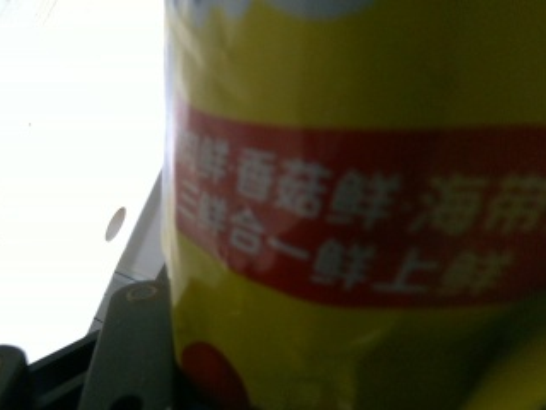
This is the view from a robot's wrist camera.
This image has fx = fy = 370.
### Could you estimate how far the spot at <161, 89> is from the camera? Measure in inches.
18.3 inches from the camera.

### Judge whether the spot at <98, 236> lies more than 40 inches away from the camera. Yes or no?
no

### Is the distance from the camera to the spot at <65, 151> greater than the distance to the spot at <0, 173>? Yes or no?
yes

